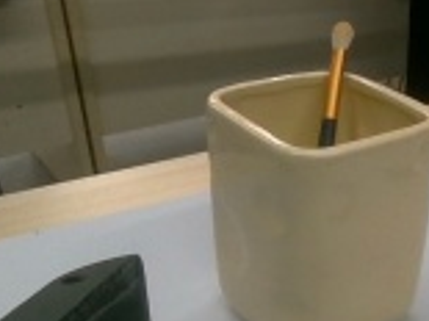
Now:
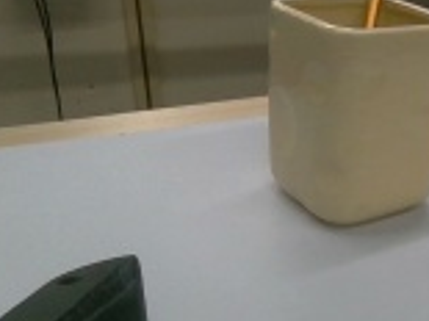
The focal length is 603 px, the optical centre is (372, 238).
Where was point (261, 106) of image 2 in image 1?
[205, 167]
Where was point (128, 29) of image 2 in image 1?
[57, 43]
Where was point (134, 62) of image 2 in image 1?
[65, 78]
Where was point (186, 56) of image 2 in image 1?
[123, 69]
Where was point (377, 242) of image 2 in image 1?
out of view
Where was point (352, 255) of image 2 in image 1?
out of view
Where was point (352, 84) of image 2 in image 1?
[316, 213]
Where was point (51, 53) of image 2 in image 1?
out of view
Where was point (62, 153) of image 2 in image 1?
out of view
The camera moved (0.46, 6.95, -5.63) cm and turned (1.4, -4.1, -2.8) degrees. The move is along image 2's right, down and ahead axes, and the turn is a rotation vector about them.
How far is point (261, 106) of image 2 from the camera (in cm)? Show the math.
Match in image 1: (205, 167)
Lens distortion: small
With the camera's turn undone = (205, 167) rotated by (-1.4, 4.1, 2.8) degrees = (254, 176)
Parallax in y = 176 - 106 = 70 px
Pixels from centre = 176 - 238 = -62 px
Depth = (focal length * move down - pixels from centre * move ahead) / parallax = (603 * 6.95 - (-62) * (-5.63)) / 70 = (4190.85 - 349.06) / 70 = 3841.79 / 70 = 54.9 cm
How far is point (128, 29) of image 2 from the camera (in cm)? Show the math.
Match in image 1: (57, 43)
Lens distortion: small
With the camera's turn undone = (57, 43) rotated by (-1.4, 4.1, 2.8) degrees = (121, 52)
Parallax in y = 52 - 29 = 23 px
Pixels from centre = 52 - 238 = -186 px
Depth = (focal length * move down - pixels from centre * move ahead) / parallax = (603 * 6.95 - (-186) * (-5.63)) / 23 = (4190.85 - 1047.18) / 23 = 3143.67 / 23 = 136.7 cm
